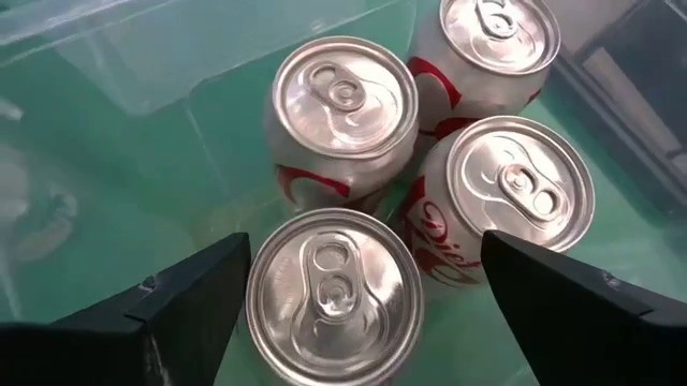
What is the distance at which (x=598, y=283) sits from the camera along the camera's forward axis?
0.073 meters

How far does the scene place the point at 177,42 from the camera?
0.922 feet

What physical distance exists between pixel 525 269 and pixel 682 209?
0.912 ft

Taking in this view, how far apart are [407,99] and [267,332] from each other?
95 mm

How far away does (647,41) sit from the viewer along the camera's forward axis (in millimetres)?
255

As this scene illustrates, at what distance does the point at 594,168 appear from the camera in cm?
27.5

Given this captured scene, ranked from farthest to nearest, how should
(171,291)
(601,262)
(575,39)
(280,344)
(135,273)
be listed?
(575,39) > (601,262) > (135,273) > (280,344) > (171,291)

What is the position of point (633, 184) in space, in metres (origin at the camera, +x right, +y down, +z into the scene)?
(0.234, -0.006, 0.274)

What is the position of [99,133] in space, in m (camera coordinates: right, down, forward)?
(-0.173, -0.043, 0.249)

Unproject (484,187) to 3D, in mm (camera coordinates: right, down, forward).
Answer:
(53, -2, 127)

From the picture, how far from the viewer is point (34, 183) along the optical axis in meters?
0.232

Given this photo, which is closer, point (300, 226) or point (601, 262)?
point (300, 226)

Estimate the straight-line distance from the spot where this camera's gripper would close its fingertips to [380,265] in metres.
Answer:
0.007

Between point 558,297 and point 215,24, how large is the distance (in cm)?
31.0

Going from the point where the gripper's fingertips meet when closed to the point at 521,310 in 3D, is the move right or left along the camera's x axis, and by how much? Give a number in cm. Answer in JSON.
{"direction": "right", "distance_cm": 3.8}

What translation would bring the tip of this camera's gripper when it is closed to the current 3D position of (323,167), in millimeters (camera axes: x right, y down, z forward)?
(-16, -28, 17)

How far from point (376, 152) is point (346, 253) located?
0.038 meters

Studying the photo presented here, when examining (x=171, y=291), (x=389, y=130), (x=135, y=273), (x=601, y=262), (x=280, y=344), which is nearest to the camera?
(x=171, y=291)

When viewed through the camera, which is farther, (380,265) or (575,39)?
(575,39)

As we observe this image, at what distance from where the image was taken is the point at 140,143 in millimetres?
249

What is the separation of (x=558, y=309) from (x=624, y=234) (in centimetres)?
24.6

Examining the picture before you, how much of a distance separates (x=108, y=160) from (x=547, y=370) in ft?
0.896

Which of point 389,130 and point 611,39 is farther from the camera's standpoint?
point 611,39

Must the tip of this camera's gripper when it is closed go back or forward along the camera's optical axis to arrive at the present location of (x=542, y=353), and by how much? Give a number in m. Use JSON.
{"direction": "back", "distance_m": 0.024}

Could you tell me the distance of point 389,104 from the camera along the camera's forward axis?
5.15 inches

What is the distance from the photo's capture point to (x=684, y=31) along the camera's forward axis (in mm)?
238

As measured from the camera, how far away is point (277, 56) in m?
0.285
